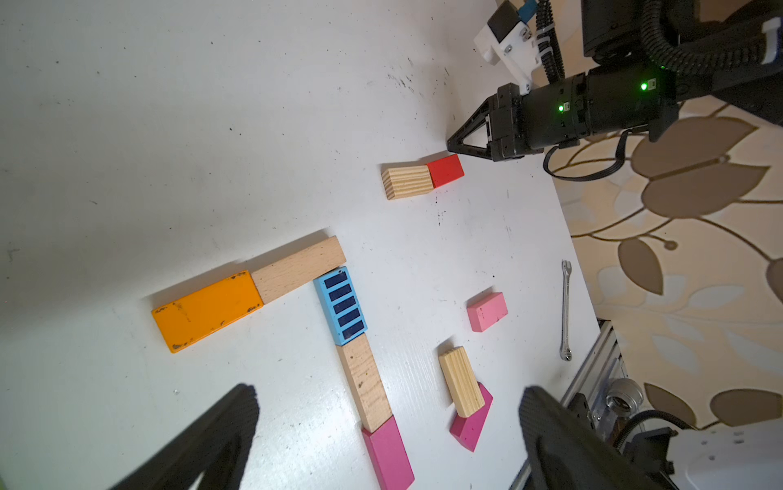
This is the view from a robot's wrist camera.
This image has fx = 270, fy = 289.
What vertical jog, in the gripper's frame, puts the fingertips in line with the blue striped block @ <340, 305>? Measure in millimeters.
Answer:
down: 61 mm
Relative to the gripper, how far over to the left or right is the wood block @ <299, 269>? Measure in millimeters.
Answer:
left: 74 mm
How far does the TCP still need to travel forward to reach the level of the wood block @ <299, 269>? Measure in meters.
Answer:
0.125 m
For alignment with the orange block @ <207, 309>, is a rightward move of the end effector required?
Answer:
no
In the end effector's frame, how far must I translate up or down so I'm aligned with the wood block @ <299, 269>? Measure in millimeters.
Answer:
down: 28 mm
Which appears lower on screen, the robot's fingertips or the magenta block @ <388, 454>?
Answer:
the magenta block @ <388, 454>
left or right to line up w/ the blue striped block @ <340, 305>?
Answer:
left
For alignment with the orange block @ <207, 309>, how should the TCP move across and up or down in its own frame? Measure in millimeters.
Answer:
left: 121 mm, then down: 30 mm
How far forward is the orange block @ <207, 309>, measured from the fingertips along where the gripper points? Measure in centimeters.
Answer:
8.0 cm
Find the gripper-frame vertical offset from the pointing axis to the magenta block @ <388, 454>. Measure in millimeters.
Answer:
down: 170 mm
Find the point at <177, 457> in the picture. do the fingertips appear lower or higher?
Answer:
higher
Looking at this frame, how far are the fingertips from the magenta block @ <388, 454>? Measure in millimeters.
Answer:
185 mm
